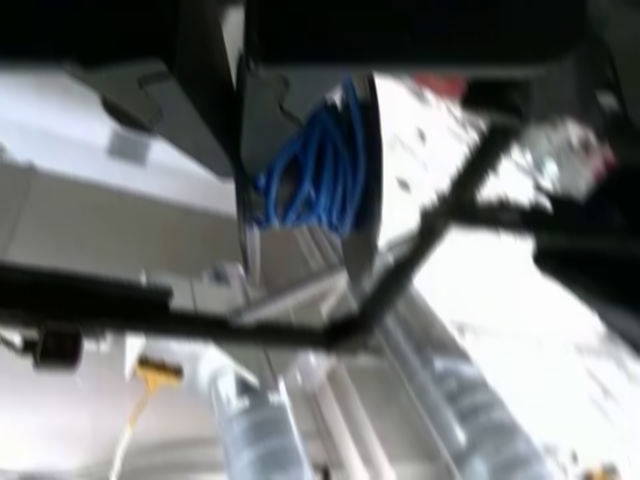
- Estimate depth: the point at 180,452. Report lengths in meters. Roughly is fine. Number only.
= 1.9
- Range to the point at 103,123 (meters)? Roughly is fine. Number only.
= 3.1
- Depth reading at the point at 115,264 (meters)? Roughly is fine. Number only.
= 2.7
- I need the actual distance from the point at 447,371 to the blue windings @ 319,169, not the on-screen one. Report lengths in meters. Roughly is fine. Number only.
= 2.8
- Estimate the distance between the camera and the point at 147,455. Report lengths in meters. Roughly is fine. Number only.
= 1.8
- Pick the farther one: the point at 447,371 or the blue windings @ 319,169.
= point at 447,371
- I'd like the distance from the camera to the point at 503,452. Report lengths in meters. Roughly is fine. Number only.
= 2.3
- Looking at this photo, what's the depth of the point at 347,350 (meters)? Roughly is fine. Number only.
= 0.7
